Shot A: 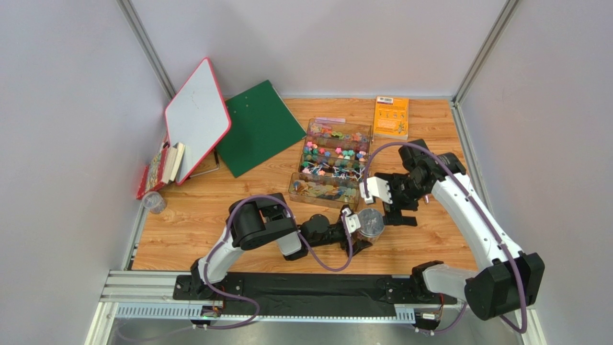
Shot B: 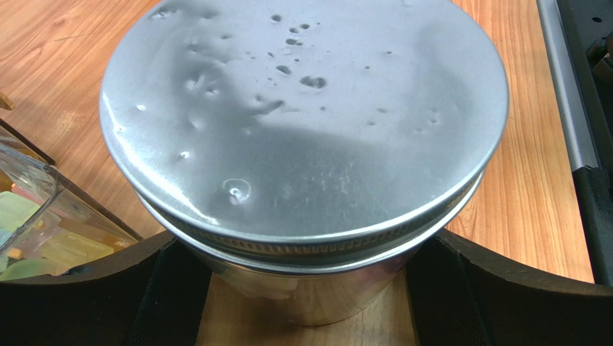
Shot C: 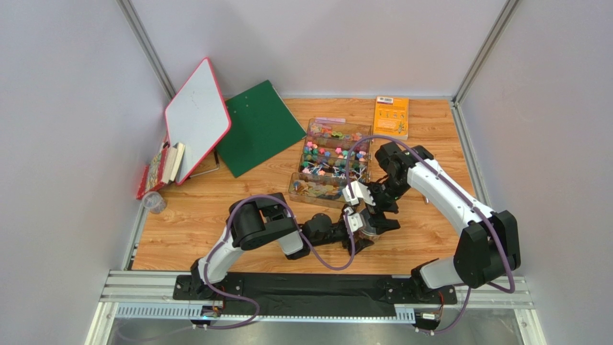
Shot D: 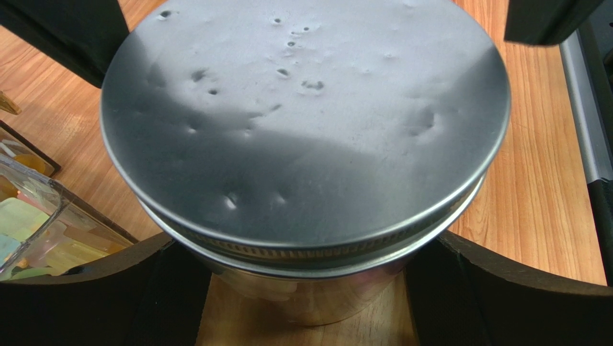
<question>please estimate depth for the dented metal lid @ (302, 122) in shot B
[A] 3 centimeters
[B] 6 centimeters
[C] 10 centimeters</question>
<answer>[B]</answer>
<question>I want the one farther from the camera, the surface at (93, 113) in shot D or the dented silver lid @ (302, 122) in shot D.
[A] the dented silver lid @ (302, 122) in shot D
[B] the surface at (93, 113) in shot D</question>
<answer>[B]</answer>
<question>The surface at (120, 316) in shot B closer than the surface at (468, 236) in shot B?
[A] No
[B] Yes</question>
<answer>[B]</answer>
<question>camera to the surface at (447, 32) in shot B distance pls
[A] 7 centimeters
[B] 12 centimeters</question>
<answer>[A]</answer>
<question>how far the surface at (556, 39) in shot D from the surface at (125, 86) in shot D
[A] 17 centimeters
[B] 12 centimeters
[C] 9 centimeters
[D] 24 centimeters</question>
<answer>[C]</answer>
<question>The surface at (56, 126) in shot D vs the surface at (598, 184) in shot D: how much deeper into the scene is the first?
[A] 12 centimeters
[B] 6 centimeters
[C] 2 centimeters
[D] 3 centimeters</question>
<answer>[D]</answer>
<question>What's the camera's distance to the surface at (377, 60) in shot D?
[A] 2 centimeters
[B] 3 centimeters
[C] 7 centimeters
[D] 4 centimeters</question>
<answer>[C]</answer>
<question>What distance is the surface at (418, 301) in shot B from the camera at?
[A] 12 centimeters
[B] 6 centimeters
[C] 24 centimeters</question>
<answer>[A]</answer>
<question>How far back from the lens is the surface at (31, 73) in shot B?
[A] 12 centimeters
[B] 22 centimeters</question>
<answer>[B]</answer>
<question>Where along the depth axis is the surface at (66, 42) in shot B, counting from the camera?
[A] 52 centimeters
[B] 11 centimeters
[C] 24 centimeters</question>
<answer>[C]</answer>
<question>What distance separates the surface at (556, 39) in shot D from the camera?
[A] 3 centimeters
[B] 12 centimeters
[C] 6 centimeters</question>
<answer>[C]</answer>
